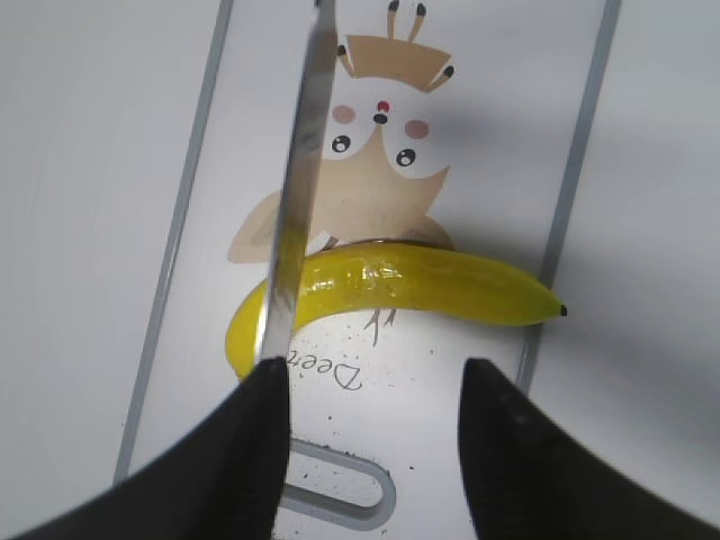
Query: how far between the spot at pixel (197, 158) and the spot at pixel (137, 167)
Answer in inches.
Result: approximately 1.6 in
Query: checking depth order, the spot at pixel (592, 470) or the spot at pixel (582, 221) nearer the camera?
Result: the spot at pixel (592, 470)
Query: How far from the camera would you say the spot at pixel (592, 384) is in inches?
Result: approximately 12.6 in
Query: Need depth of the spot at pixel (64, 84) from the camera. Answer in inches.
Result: approximately 14.0 in
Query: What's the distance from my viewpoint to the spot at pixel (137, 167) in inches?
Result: approximately 13.8 in
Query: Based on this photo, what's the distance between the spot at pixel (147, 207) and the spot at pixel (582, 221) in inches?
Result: approximately 10.4 in
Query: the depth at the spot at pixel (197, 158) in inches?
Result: approximately 13.5 in
